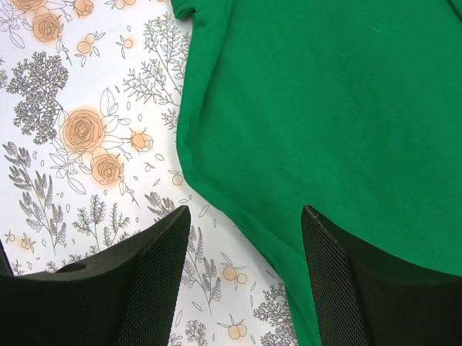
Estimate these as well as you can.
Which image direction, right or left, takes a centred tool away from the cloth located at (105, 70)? right
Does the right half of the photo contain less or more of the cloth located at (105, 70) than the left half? less
